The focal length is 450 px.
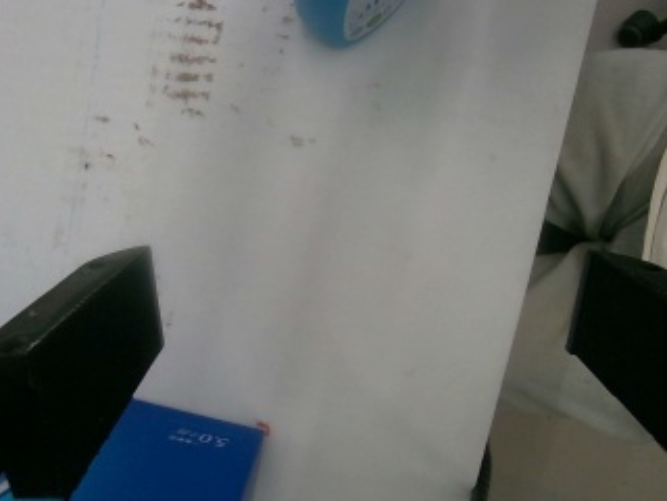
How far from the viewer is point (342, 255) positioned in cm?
29.0

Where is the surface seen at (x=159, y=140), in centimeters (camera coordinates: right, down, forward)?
(-11.1, -7.0, 28.5)

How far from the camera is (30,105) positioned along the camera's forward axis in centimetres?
28.4

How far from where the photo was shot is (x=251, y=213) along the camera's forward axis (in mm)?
288

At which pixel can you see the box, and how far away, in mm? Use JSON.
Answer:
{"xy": [163, 464], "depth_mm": 236}

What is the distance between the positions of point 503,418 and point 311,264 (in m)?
0.819

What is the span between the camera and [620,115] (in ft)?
1.313

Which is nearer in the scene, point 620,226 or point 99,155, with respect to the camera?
point 99,155

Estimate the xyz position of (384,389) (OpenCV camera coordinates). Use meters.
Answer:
(0.033, 0.090, 0.296)

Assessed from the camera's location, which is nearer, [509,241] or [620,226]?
[509,241]

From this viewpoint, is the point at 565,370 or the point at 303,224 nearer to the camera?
the point at 303,224

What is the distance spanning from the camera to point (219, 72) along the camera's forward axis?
282 millimetres

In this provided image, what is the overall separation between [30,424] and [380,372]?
0.824ft

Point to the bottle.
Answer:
(347,19)

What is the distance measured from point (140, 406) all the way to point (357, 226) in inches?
7.16

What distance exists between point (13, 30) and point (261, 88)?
6.46 inches

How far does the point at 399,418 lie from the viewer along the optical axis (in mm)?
297

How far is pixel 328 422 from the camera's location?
0.297 metres

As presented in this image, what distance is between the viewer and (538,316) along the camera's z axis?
0.431m
